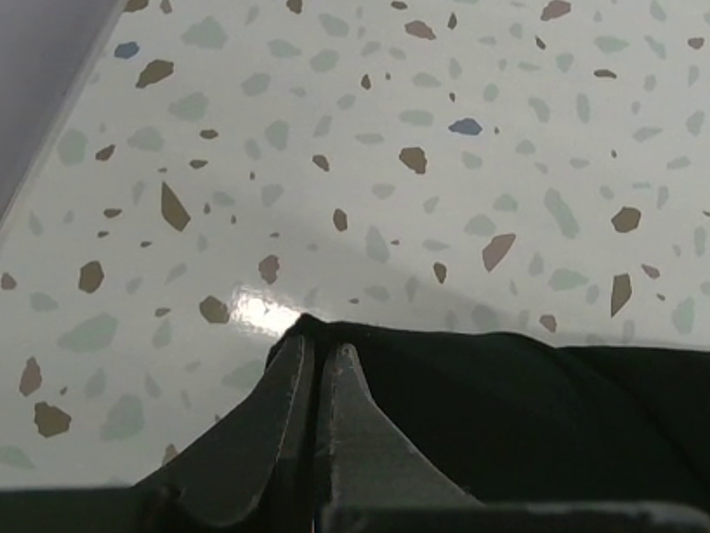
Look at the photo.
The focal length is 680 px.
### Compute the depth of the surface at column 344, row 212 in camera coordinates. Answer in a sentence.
The depth of the surface at column 344, row 212 is 401 millimetres.

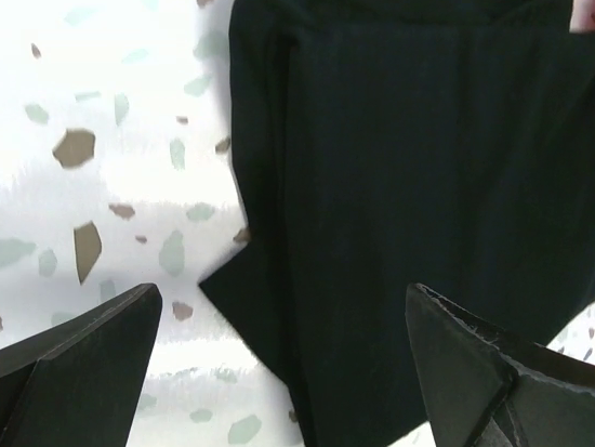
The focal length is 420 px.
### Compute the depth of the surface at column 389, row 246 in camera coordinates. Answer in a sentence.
The depth of the surface at column 389, row 246 is 236 millimetres.

